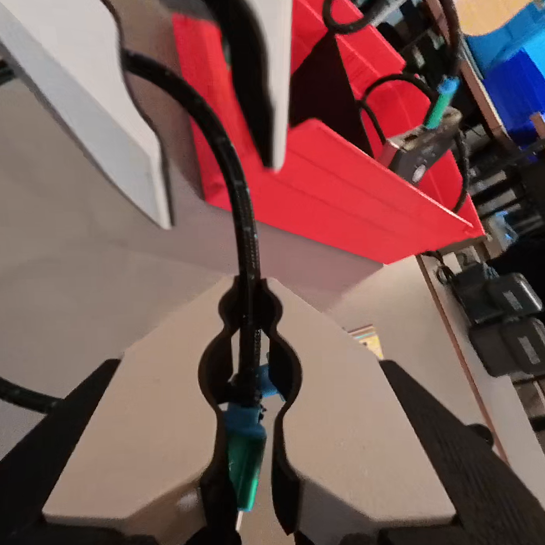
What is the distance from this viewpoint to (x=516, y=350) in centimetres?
55.4

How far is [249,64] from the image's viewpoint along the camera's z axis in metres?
0.120

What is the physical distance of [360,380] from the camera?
8.9 cm

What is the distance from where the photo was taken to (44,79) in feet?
0.293

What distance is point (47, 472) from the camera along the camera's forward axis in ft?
0.216

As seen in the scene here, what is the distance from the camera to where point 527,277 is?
1.813 meters

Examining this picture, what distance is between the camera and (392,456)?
0.071m

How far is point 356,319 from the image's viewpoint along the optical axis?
0.396 m

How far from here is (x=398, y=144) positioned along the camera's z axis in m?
0.315
